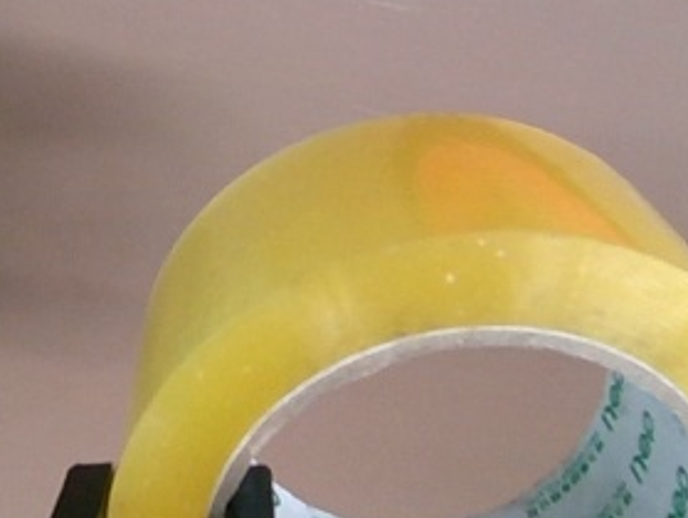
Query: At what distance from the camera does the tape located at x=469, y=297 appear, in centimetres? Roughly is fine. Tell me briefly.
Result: The camera is separated from the tape located at x=469, y=297 by 13 centimetres.
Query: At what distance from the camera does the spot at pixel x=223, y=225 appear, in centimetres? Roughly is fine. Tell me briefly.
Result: The camera is separated from the spot at pixel x=223, y=225 by 16 centimetres.
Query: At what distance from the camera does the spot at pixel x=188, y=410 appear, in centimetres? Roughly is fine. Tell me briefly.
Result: The camera is separated from the spot at pixel x=188, y=410 by 13 centimetres.
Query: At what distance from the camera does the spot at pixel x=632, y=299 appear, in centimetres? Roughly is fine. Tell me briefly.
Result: The camera is separated from the spot at pixel x=632, y=299 by 13 centimetres.
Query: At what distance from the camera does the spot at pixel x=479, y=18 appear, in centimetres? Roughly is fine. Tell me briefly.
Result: The camera is separated from the spot at pixel x=479, y=18 by 42 centimetres.
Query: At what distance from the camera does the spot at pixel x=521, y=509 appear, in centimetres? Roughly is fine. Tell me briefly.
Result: The camera is separated from the spot at pixel x=521, y=509 by 21 centimetres.
